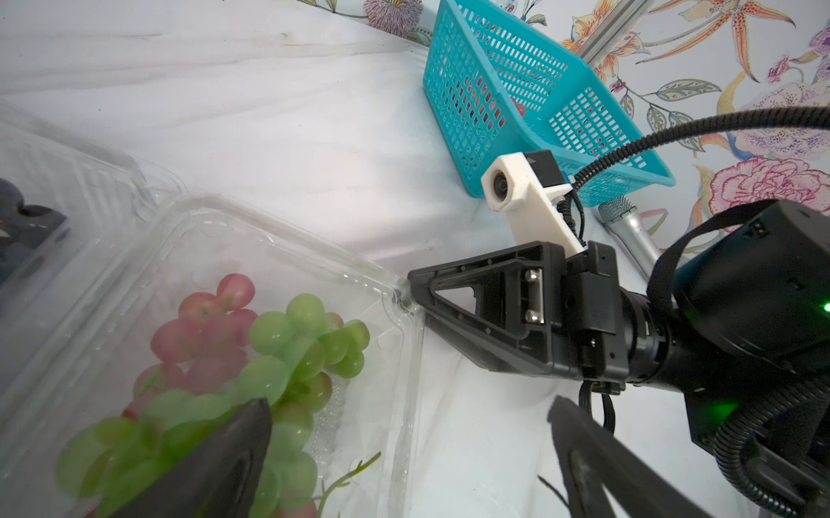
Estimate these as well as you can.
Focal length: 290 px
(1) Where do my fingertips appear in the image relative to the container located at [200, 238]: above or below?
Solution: Below.
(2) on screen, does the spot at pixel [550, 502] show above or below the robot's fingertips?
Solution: Below.
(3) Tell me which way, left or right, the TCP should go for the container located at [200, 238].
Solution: Left.
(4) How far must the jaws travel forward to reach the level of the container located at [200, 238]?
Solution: 4.1 inches.
